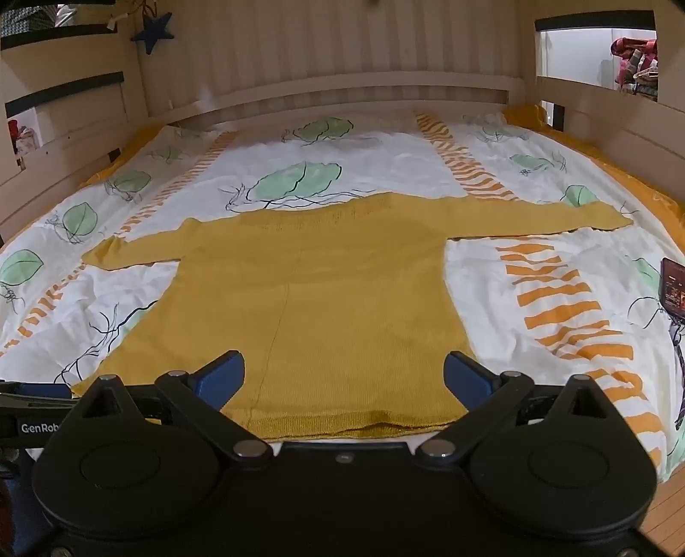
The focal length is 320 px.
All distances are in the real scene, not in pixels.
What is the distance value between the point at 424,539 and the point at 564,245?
0.51 m

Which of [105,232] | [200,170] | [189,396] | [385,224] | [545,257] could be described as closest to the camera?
[189,396]

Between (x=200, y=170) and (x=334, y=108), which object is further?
(x=334, y=108)

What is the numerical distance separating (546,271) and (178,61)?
1792 mm

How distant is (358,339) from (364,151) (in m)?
0.76

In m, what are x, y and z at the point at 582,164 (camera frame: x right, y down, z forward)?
(0.623, -0.308, 0.633)

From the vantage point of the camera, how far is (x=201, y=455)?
2.01 inches

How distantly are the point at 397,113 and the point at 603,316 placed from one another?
125.1 centimetres

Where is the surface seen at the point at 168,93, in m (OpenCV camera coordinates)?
(-0.946, -0.994, 1.287)

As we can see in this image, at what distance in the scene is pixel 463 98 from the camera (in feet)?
4.18

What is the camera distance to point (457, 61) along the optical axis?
3.876ft

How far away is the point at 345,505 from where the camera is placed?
4.3cm

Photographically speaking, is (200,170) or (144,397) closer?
(144,397)

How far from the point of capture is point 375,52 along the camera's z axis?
46.99 inches

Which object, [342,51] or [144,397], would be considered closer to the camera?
[144,397]

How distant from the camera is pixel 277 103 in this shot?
1.35 m

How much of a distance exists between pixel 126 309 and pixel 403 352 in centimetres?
40.3

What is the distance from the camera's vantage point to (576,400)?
7.0cm

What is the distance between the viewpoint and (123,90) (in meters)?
1.11

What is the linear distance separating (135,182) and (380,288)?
3.372ft

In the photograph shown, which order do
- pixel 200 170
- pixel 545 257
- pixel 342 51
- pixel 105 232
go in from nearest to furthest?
pixel 545 257
pixel 105 232
pixel 200 170
pixel 342 51

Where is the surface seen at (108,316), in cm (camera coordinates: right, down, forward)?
(-37.1, 5.5, 39.5)

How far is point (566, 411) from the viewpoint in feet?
0.20
